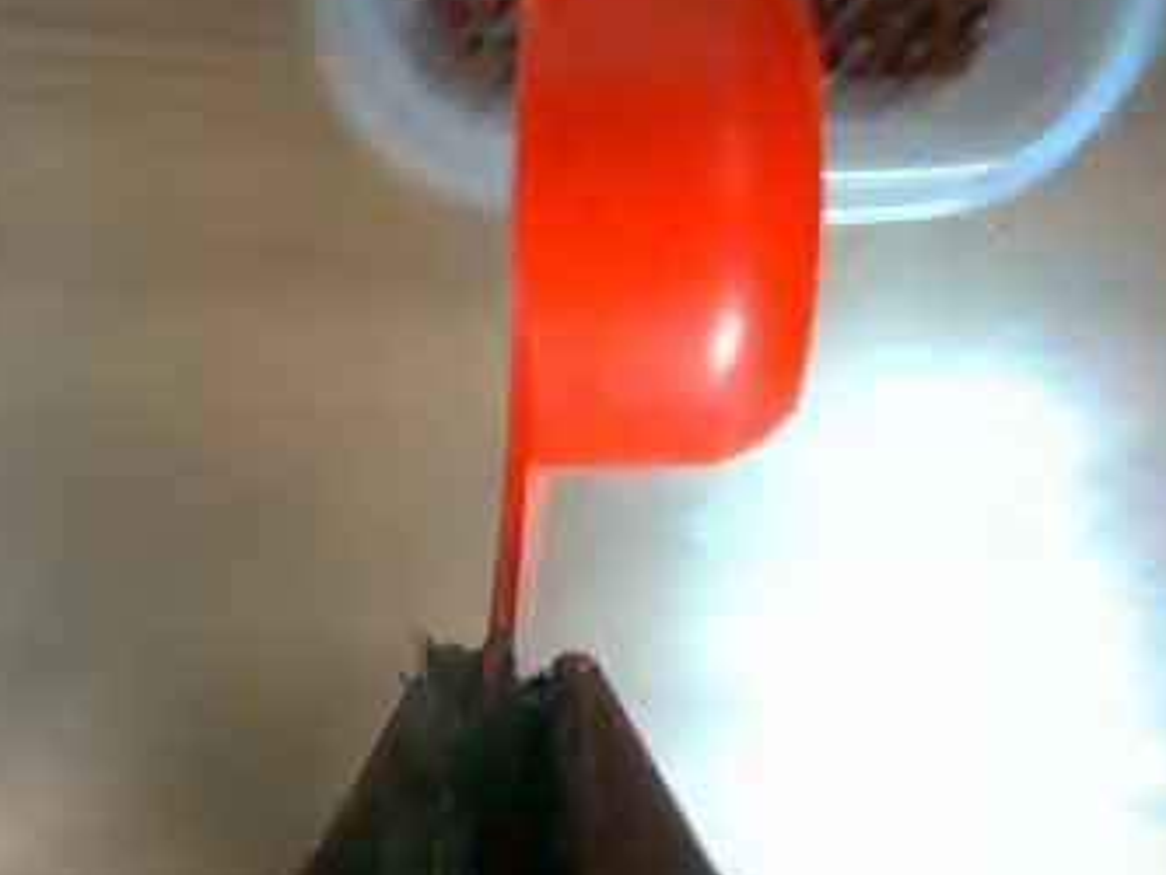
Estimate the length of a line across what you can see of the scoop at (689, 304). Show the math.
Actual size ≈ 3.0 cm
Edges: (513, 295), (814, 311)
Size in pixels = √((814 − 513)² + (311 − 295)²) = 301 px
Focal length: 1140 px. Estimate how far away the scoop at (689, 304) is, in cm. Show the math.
Distance from the camera = focal length × actual size ÷ size in pixels = 1140 × 3.0 ÷ 301 = 11.4 cm
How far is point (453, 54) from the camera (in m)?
0.236
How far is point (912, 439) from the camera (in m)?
0.332
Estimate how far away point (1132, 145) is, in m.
0.300
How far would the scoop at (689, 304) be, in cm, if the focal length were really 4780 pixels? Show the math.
Distance from the camera = focal length × actual size ÷ size in pixels = 4780 × 3.0 ÷ 301 = 47.6 cm
